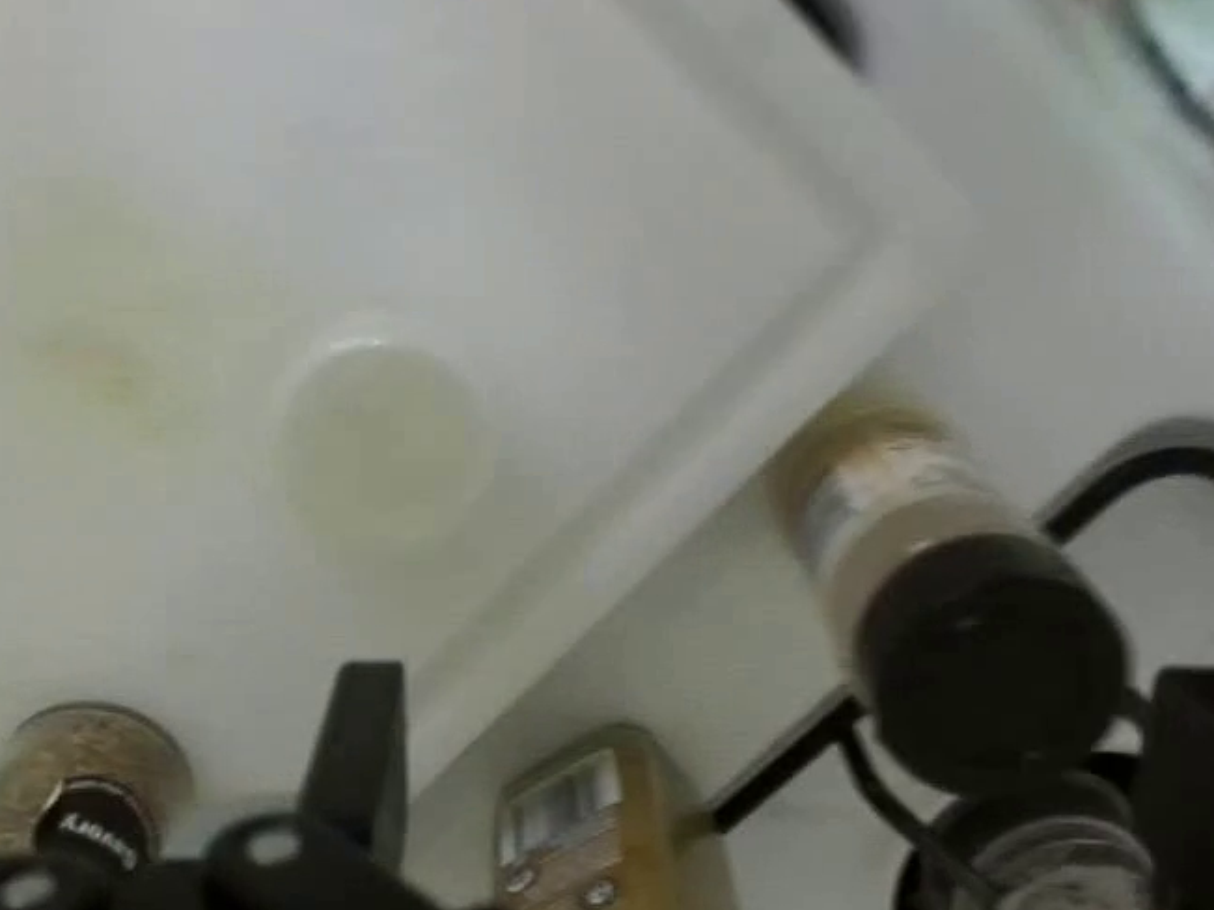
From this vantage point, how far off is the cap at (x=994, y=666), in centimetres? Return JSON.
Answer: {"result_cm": 23.8}
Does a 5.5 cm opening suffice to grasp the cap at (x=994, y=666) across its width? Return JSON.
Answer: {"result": true}
